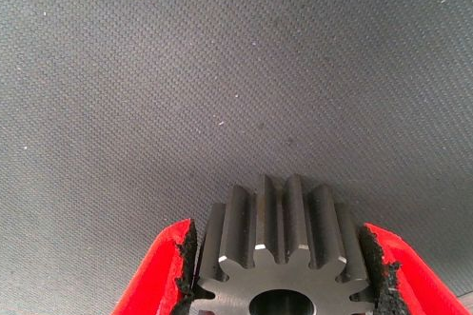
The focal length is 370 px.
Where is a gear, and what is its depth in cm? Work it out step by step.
Location: (284, 281)
Edges: (197, 270), (363, 265)
Size in pixels = √((363 − 197)² + (270 − 265)²) = 166 px
Physical size ≈ 3.7 cm
Depth = focal length × physical size / size in pixels = 370 × 3.7 / 166 = 8.2 cm
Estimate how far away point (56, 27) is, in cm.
7.6
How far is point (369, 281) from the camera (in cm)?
8.7
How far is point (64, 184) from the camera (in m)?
0.098
